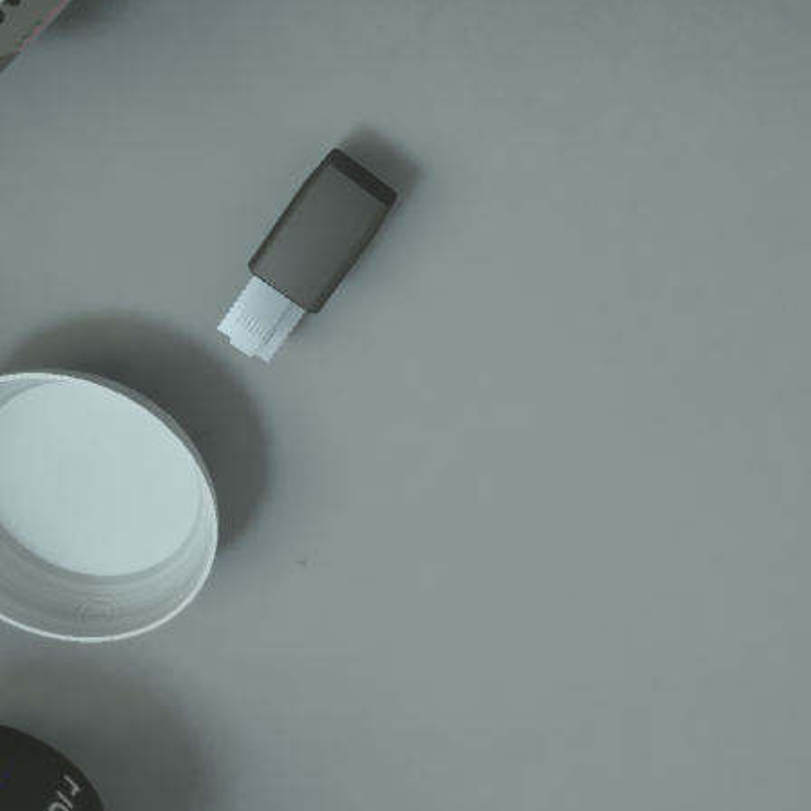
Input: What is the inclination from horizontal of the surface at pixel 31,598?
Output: 65°
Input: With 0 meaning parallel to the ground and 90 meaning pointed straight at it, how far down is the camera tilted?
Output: 66°
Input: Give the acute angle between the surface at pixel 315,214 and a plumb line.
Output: 90°
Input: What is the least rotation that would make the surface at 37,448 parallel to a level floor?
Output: 0°
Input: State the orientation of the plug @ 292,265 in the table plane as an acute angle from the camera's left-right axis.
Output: 55°
